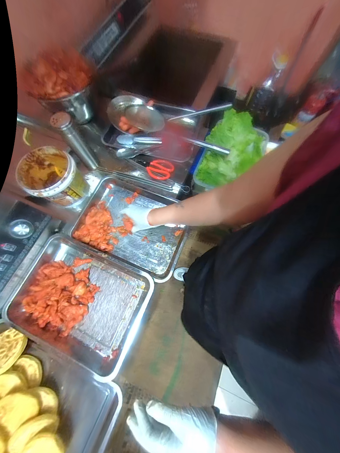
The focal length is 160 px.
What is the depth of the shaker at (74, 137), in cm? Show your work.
Endpoints: (53, 113), (98, 166)
True size ≈ 24.4 cm
Apparent size = sqrt((98 - 53)^2 + (166 - 113)^2) = 70 px
Distance from the camera = focal length * true size / apparent size = 160 * 24.4 / 70 = 55.8 cm
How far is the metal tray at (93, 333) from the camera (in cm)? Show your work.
Endpoints: (23, 279), (135, 335)
True size ≈ 38.4 cm
Apparent size = sqrt((135 - 23)^2 + (335 - 279)^2) = 125 px
Distance from the camera = focal length * true size / apparent size = 160 * 38.4 / 125 = 49.2 cm
